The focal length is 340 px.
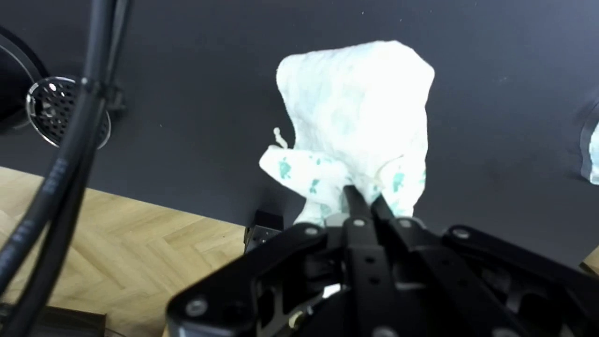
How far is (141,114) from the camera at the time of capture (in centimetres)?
43.5

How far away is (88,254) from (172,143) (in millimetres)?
1310

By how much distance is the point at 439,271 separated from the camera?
94 mm

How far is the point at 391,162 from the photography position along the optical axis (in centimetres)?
15.5

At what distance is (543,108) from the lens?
18.41 inches

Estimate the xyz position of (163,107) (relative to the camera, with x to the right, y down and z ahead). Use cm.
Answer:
(-17.4, -7.9, 43.3)

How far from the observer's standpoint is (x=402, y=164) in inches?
6.18

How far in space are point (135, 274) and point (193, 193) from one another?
1279 millimetres

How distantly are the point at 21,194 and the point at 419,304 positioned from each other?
5.425 feet

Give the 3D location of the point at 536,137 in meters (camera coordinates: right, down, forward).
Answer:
(0.336, -0.047, 0.491)

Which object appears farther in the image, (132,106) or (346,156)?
(132,106)

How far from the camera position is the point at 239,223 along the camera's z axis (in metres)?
0.539

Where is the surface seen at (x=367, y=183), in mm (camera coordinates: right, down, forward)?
(30, 6, 159)

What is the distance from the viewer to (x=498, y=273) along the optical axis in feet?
0.355

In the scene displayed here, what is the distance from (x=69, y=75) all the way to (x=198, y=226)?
109.0 cm

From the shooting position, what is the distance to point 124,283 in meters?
1.574

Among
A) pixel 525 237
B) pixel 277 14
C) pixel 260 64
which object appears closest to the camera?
pixel 277 14

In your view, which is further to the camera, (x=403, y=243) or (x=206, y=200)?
(x=206, y=200)

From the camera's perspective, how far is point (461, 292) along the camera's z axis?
0.085 meters

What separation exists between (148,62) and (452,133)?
1.324 ft

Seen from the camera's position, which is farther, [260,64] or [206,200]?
[206,200]

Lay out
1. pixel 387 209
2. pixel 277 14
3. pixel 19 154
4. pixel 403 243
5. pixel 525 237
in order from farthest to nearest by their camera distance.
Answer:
pixel 525 237
pixel 19 154
pixel 277 14
pixel 387 209
pixel 403 243

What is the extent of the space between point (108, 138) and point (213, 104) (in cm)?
14.8
